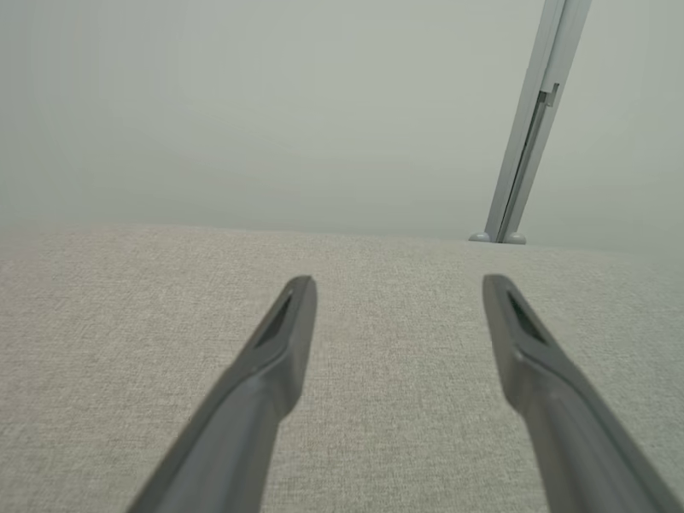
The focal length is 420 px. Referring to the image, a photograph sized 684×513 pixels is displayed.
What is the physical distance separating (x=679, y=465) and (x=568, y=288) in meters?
0.172

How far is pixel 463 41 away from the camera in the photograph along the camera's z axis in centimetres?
57.7

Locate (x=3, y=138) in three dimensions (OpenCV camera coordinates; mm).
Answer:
(-480, -169, 664)

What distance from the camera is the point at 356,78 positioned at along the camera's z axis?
608 millimetres

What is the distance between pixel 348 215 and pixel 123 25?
39.8 cm

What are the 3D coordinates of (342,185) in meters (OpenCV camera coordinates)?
(0.003, -0.116, 0.693)

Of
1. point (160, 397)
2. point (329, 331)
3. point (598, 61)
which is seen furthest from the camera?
point (598, 61)

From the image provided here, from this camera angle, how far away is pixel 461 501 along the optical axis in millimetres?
183

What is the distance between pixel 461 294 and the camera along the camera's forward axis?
0.327 m

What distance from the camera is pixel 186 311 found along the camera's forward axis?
0.989 feet

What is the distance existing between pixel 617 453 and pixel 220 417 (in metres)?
0.060

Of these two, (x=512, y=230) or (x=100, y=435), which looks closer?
(x=100, y=435)

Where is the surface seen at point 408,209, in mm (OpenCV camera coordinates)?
(116, -81, 713)

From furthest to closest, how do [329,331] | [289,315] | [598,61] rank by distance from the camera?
[598,61] → [329,331] → [289,315]

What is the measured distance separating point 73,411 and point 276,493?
115mm

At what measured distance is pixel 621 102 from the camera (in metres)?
0.613

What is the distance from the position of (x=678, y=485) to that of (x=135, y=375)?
0.294 m

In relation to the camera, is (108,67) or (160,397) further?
(108,67)

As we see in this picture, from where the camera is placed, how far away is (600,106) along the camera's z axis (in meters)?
0.618

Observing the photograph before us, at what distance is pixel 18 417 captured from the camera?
22.5 cm

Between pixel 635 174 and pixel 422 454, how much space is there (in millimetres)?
717

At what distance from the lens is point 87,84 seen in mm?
622

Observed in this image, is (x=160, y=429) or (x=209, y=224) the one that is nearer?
(x=160, y=429)
